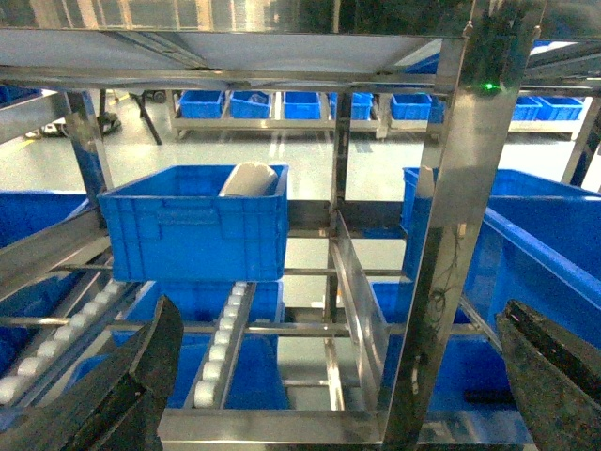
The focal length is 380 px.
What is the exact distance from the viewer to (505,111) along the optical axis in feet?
0.73

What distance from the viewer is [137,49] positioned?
0.31 metres

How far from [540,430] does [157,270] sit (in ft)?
2.23

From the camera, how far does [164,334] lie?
86 millimetres

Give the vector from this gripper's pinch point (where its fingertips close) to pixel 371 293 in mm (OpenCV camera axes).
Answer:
(88, 71, 495)

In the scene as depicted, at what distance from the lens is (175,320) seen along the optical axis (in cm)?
9.3

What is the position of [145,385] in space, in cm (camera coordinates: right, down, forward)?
(-3.4, 3.1, 7.8)

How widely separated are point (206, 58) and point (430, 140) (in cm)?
23.2

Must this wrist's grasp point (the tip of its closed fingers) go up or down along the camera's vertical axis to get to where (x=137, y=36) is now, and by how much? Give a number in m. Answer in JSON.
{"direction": "up", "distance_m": 0.158}

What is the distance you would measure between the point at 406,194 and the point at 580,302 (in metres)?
0.70

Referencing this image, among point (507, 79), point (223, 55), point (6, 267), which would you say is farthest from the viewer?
point (6, 267)

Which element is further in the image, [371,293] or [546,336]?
[371,293]

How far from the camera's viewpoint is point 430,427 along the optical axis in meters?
0.41

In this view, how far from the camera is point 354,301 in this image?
2.328 feet

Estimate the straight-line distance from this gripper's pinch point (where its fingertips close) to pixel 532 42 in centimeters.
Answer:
20.1

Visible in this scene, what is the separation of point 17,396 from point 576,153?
1263 mm

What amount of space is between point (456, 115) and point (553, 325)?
0.17 m

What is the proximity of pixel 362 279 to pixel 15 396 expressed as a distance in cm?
50.2

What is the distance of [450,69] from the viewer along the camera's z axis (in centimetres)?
22.1

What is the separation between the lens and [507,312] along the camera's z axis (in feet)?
0.32

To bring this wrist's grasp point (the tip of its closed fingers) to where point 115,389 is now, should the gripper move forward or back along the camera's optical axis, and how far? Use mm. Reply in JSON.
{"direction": "back", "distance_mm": 31}

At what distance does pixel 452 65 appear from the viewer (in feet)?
0.72

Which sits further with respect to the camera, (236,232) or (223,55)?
(236,232)

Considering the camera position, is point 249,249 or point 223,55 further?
point 249,249

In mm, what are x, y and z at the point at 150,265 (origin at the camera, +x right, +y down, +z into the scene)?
(-286, 56, 679)

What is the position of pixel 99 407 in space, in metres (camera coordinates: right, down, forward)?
(-0.037, 0.030, 0.065)

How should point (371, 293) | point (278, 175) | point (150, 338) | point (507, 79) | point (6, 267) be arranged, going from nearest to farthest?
point (150, 338), point (507, 79), point (371, 293), point (6, 267), point (278, 175)
